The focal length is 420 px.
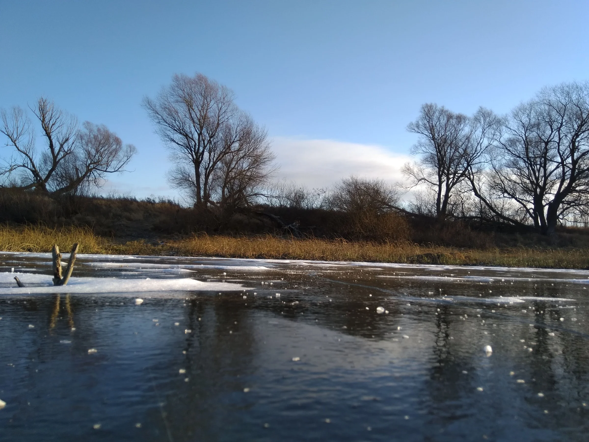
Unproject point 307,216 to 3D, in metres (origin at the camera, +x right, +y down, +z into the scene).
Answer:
(0.97, -0.33, 32.34)

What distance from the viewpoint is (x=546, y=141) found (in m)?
35.3

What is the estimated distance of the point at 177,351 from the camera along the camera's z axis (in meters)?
3.20

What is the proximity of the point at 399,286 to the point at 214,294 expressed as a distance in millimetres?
3518

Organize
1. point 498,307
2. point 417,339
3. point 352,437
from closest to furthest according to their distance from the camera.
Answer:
point 352,437
point 417,339
point 498,307

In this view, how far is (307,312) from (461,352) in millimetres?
1903

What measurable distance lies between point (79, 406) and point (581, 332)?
454 centimetres

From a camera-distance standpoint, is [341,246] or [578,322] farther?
[341,246]

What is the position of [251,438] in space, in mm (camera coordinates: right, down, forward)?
(-198, 1004, 1938)

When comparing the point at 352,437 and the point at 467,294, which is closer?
the point at 352,437

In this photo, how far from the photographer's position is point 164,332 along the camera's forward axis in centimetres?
373

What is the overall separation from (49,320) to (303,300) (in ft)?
9.73

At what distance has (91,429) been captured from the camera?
2.00 metres

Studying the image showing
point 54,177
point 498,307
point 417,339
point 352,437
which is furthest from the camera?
point 54,177

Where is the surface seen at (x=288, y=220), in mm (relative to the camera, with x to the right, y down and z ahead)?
(-464, -66, 32438)

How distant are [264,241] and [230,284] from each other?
10.4 metres

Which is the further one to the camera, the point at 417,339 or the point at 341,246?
the point at 341,246

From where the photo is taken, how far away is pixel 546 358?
330cm

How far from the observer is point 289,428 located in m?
2.05

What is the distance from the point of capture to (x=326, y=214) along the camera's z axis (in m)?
31.7

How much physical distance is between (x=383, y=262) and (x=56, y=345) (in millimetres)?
13305

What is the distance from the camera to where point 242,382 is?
259 cm

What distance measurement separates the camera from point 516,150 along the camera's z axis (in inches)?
1452
